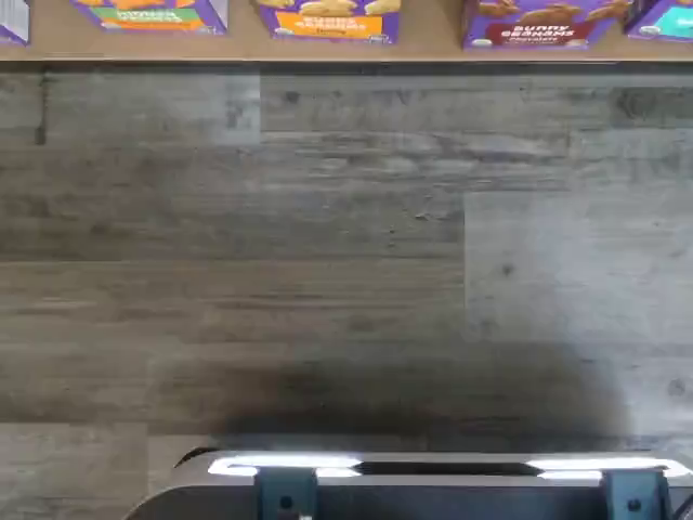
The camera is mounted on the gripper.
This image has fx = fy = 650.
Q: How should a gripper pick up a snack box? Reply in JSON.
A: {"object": "snack box", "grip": "hold it by two opposite sides", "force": "gentle, so the cardboard isn't crushed"}
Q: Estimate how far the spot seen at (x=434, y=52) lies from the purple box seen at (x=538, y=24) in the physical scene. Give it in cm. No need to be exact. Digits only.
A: 12
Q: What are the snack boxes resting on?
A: The snack boxes are on a tan shelf.
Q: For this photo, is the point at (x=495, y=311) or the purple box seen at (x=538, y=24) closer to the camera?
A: purple box seen at (x=538, y=24)
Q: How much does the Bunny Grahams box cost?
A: Can't tell; no price is visible.
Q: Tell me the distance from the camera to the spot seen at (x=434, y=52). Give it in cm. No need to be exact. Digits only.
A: 72
